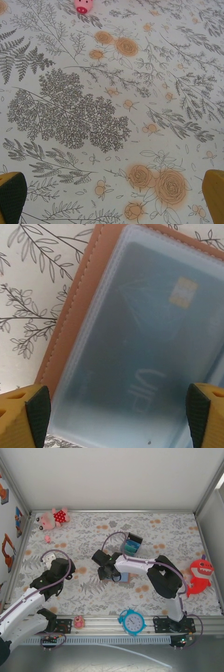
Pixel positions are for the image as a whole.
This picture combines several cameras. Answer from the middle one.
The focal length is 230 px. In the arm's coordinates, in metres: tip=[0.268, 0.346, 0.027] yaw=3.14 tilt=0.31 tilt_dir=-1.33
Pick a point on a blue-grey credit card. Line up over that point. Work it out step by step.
Blue-grey credit card: pixel (163, 342)
Where the gripper would land: (119, 390)
Error right in the image ≈ 0.018 m
Error up in the image ≈ 0.021 m
Image right, in the arm's axes = (cos(yaw), sin(yaw)) = (cos(3.14), sin(3.14)) = (-1.000, 0.002)
Image up, in the arm's axes = (-sin(yaw), cos(yaw)) = (-0.002, -1.000)
Move = error right * image right + error up * image up = 0.018 * (-1.000, 0.002) + 0.021 * (-0.002, -1.000) = (-0.018, -0.021) m
Goal = tip + move = (0.268, 0.346) + (-0.018, -0.021) = (0.250, 0.325) m
Length of the move = sqrt((-0.018)^2 + (-0.021)^2) = 0.028 m
Lined up to begin with (within 0.02 m)? 0.028 >= 0.02, so no
